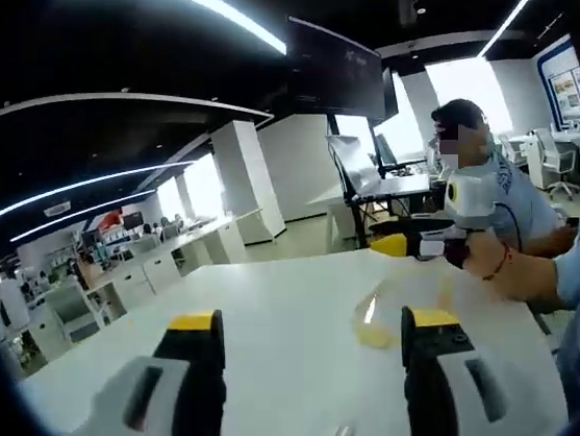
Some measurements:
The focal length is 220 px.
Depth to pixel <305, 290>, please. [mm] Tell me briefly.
Close to 550 millimeters.
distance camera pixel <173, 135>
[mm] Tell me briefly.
Maybe 3815 millimeters.
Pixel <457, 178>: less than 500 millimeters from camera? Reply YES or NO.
YES
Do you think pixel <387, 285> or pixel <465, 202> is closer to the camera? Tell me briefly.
Pixel <465, 202> is the nearer one.
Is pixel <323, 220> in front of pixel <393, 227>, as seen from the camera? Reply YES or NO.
NO
